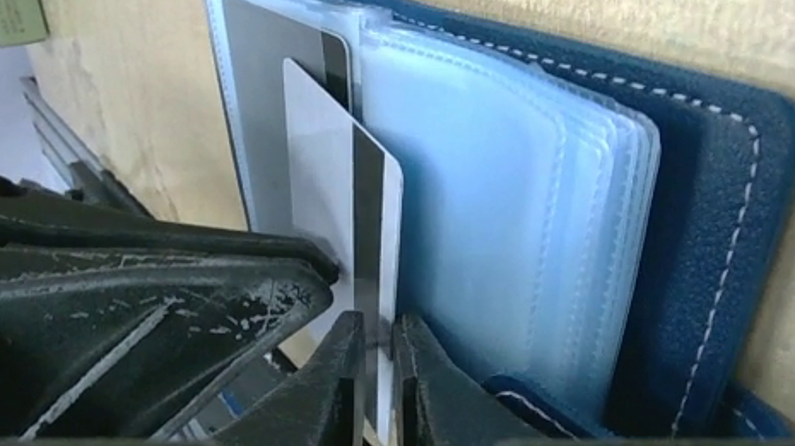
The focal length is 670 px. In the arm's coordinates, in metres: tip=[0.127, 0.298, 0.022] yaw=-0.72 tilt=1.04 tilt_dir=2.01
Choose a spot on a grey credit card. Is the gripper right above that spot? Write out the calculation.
Grey credit card: pixel (264, 38)
Where the gripper would land: (425, 306)
Error right in the picture ~ -0.051 m
Error up in the picture ~ 0.052 m
Picture right, in the arm's axes = (cos(yaw), sin(yaw)) = (cos(-0.72), sin(-0.72)) = (0.752, -0.659)
Picture up, in the arm's axes = (-sin(yaw), cos(yaw)) = (0.659, 0.752)
Move = error right * picture right + error up * picture up = -0.051 * (0.752, -0.659) + 0.052 * (0.659, 0.752) = (-0.004, 0.073) m
New position = tip + move = (0.127, 0.298) + (-0.004, 0.073) = (0.123, 0.371) m
Length of the move = sqrt((-0.004)**2 + 0.073**2) = 0.073 m
Lined up (within 0.02 m)? 0.073 >= 0.02, so no
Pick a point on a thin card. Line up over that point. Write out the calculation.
Thin card: pixel (344, 176)
Where the gripper would land: (425, 306)
Error right in the picture ~ -0.014 m
Error up in the picture ~ 0.031 m
Picture right, in the arm's axes = (cos(yaw), sin(yaw)) = (cos(-0.72), sin(-0.72)) = (0.752, -0.659)
Picture up, in the arm's axes = (-sin(yaw), cos(yaw)) = (0.659, 0.752)
Move = error right * picture right + error up * picture up = -0.014 * (0.752, -0.659) + 0.031 * (0.659, 0.752) = (0.010, 0.033) m
New position = tip + move = (0.127, 0.298) + (0.010, 0.033) = (0.137, 0.331) m
Length of the move = sqrt(0.010**2 + 0.033**2) = 0.034 m
Lined up to begin with (within 0.02 m)? 0.034 >= 0.02, so no
